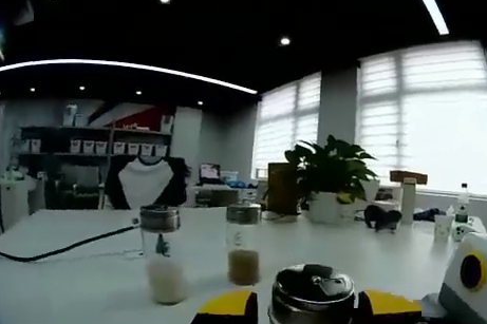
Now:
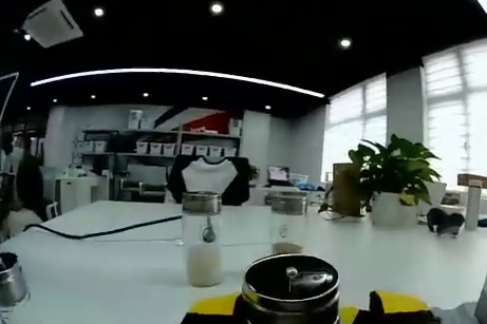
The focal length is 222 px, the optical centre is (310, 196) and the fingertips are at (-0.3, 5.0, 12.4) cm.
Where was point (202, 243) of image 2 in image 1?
[161, 258]
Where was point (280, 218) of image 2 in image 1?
[235, 228]
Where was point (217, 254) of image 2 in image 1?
[180, 269]
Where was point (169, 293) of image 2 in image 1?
[134, 315]
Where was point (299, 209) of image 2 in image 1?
[254, 218]
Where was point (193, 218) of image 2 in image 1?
[153, 235]
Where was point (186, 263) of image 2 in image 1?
[149, 281]
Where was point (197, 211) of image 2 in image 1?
[157, 228]
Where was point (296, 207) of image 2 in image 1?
[252, 217]
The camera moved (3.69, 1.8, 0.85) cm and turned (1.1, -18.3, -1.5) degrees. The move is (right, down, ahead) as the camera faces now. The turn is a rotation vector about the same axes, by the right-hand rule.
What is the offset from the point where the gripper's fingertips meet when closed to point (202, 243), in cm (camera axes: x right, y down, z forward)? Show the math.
In image 1: (161, 258)
Lens distortion: too large to triangulate
Estimated depth ≈ 24.9 cm
Right of the camera ≈ -13.4 cm
Down from the camera ≈ 5.8 cm
Offset = (right, down, depth) − fingertips = (-13.4, 5.8, 24.9) − (-0.3, 5.0, 12.4) = (-13.1, 0.8, 12.5) cm
Would closing now pinch that exact spot? no
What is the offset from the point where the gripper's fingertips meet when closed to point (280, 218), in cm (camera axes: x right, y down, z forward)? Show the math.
In image 1: (235, 228)
Lens distortion: too large to triangulate
Estimated depth ≈ 31.5 cm
Right of the camera = (x − centre x) × depth ÷ focal length = (280 − 310) × 31.5 ÷ 222 = -4.3 cm
Down from the camera = (y − centre y) × depth ÷ focal length = (218 − 196) × 31.5 ÷ 222 = 3.1 cm
Offset = (right, down, depth) − fingertips = (-4.3, 3.1, 31.5) − (-0.3, 5.0, 12.4) = (-4.0, -1.9, 19.1) cm
Would closing now pinch that exact spot? no
